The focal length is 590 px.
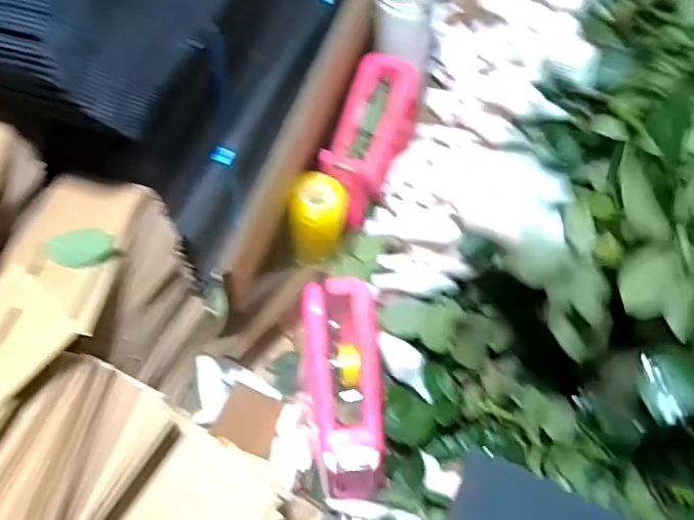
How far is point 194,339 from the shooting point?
2.058 ft

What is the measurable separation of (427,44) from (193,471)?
2.000 ft

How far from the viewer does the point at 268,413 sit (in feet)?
2.21

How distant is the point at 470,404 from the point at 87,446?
13.64 inches

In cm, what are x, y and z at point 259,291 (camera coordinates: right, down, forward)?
(-9.8, 3.5, 66.2)

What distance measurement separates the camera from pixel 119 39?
42.5 cm

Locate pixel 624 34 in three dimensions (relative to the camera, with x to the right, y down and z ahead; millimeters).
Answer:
(278, -226, 588)

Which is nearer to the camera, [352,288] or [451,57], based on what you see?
[352,288]

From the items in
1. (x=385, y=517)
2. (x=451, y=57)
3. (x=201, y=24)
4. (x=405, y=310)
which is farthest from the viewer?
(x=451, y=57)

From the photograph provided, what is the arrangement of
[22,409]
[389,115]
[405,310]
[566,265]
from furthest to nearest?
[389,115] > [405,310] > [566,265] > [22,409]

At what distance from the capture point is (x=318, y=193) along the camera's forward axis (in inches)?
24.93

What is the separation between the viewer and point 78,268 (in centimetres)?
45.6

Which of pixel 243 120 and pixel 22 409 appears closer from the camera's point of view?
pixel 22 409

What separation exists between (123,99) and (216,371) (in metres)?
0.31

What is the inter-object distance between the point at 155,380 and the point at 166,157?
0.737 feet

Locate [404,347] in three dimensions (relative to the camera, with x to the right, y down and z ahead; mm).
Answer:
(59, 90, 607)

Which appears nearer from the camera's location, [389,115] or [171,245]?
[171,245]

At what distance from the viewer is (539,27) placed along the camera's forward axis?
0.64 m

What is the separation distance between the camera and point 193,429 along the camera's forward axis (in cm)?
47.6

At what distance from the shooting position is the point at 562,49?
626 mm

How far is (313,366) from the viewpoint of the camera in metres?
0.58

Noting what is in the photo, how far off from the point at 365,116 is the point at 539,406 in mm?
386

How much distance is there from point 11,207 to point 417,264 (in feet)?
1.25
